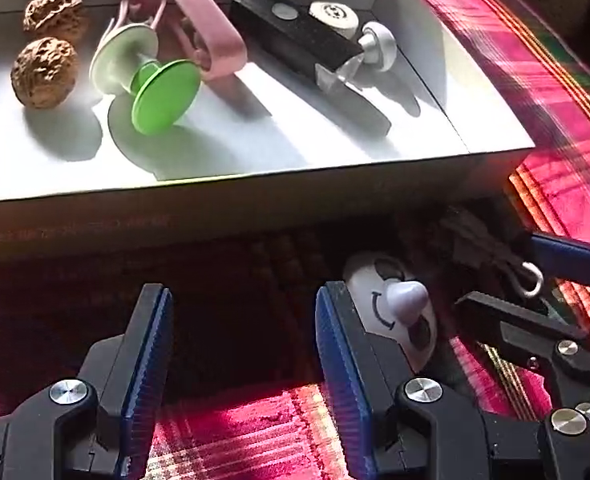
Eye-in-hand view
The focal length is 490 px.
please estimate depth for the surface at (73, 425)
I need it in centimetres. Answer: Approximately 7.3 cm
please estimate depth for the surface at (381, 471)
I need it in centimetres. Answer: Approximately 7.2 cm
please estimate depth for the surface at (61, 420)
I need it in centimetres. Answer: Approximately 7.1 cm
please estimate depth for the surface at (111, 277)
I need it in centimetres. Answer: Approximately 15.3 cm
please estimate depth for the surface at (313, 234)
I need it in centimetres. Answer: Approximately 18.6 cm
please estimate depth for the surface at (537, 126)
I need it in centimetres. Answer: Approximately 27.8 cm
